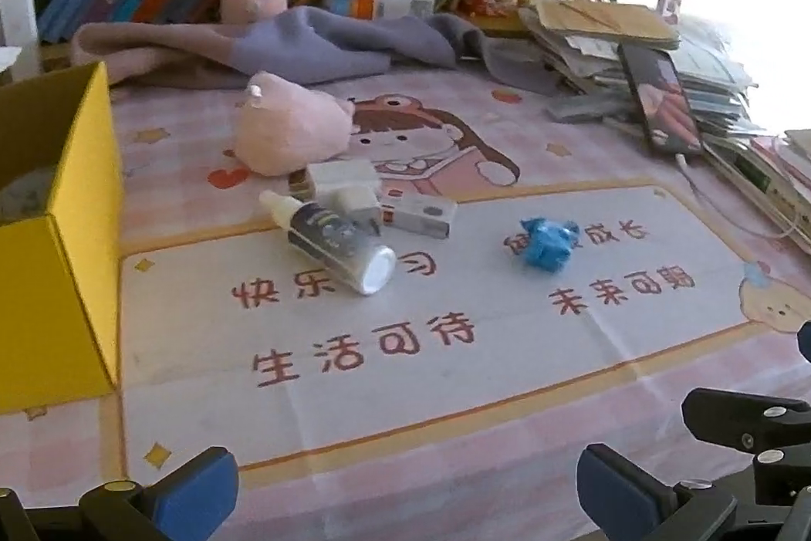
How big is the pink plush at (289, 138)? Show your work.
True span ≈ 7.5 cm
Endpoints: (276, 176), (307, 88)
Apparent span = √((307 − 276)² + (176 − 88)²) = 93 px
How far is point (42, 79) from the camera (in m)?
0.328
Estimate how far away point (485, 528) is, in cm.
32.3
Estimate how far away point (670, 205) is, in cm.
50.5
